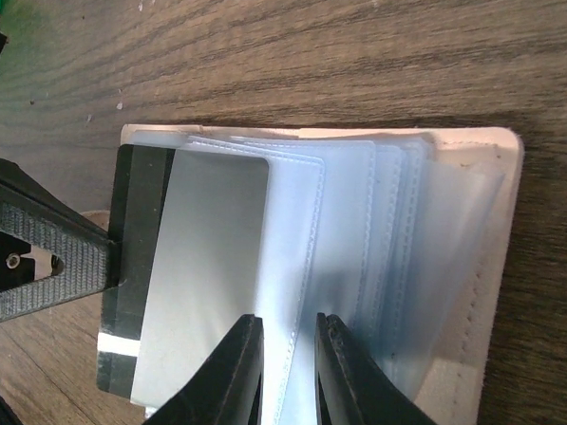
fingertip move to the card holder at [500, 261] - 43 millimetres right; 28 millimetres up; 7 millimetres back.
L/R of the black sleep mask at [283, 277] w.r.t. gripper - No black sleep mask in view.
